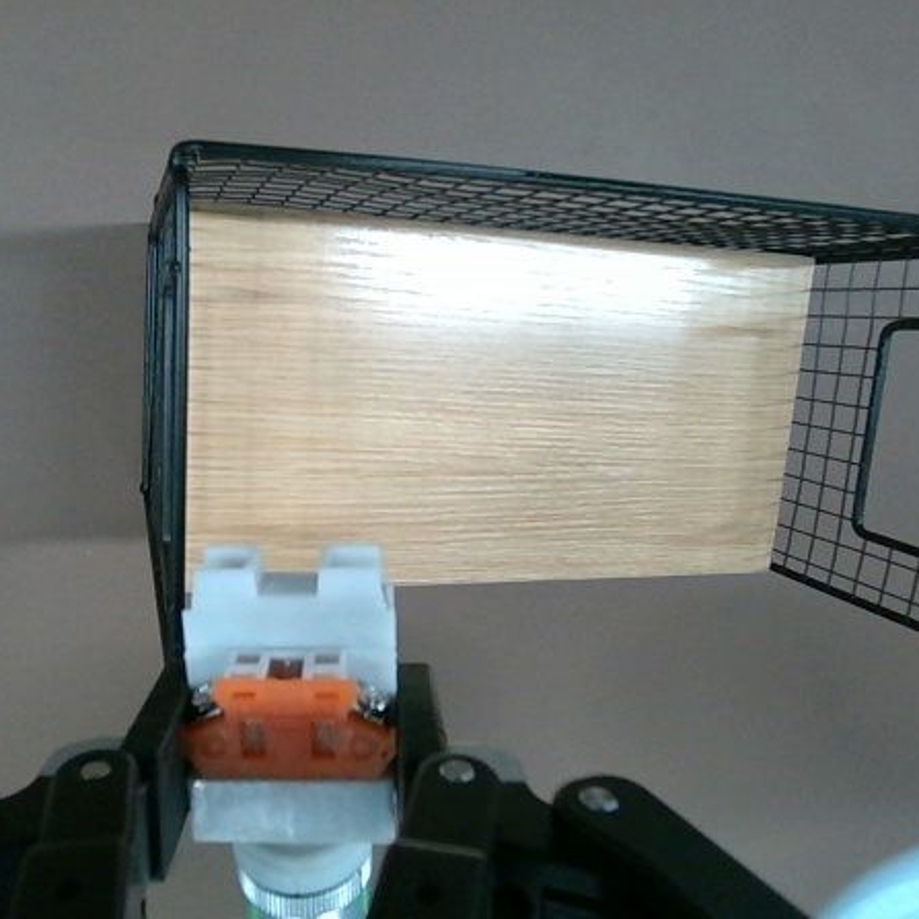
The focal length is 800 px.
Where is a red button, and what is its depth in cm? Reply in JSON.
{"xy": [290, 689], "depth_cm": 13.5}
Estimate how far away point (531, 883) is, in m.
0.11
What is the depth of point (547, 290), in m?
0.34
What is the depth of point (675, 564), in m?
0.38
